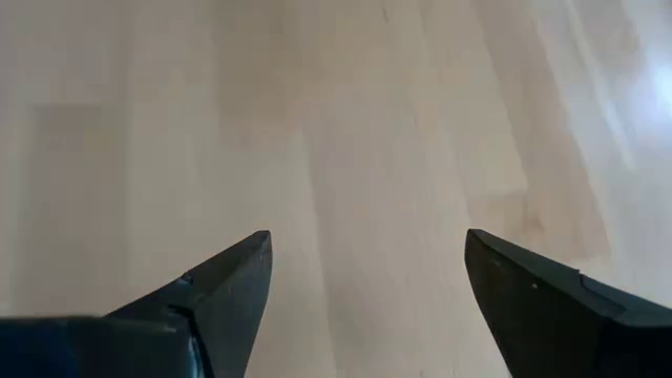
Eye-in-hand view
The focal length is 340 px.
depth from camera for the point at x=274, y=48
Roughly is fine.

21 centimeters or so.

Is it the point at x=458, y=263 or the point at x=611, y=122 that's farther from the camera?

The more distant is the point at x=611, y=122.

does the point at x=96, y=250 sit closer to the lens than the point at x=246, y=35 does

yes

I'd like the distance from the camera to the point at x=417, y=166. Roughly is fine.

20 centimeters from the camera.

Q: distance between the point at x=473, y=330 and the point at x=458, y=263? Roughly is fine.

They're about 4 centimeters apart.

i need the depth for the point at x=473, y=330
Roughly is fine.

The camera is 18 centimeters from the point at x=473, y=330.

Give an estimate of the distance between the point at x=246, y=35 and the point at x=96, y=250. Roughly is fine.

Roughly 14 centimeters.

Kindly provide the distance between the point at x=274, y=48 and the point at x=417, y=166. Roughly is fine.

My estimate is 11 centimeters.

